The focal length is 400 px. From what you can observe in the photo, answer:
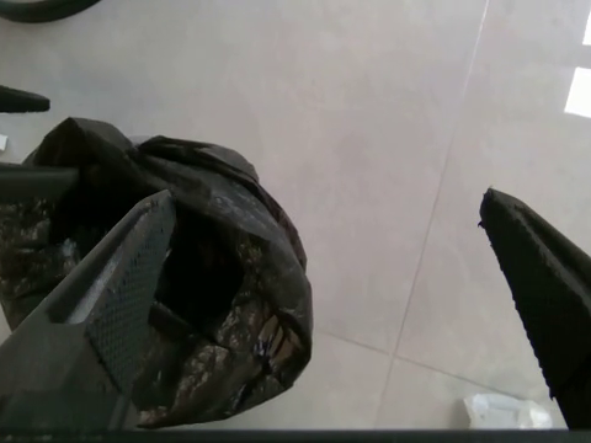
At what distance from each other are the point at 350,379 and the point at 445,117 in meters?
0.367

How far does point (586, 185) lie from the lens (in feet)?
1.604

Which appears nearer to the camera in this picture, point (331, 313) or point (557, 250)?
point (557, 250)

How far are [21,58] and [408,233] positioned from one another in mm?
693

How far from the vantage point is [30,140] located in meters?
0.655

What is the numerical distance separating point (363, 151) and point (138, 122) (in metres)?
0.347

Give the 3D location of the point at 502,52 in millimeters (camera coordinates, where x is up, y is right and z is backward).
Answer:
(226, 277, -521)

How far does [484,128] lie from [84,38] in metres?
0.635

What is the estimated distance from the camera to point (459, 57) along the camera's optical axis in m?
0.531

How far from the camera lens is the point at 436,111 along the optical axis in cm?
52.9

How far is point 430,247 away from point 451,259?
0.029 metres

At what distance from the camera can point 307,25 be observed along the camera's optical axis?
22.59 inches

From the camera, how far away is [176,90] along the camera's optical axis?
60.7 centimetres

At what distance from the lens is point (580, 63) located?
503 mm

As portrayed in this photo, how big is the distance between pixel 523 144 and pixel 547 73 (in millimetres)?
100

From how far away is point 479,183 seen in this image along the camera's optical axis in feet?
1.680

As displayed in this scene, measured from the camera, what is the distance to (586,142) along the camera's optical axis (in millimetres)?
493

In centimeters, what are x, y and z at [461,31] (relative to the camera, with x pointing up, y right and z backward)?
(25.9, 22.6, -53.4)

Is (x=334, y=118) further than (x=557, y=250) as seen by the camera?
Yes

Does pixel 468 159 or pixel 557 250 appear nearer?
pixel 557 250

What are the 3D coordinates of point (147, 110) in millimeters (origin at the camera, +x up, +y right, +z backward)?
(171, -227, -613)
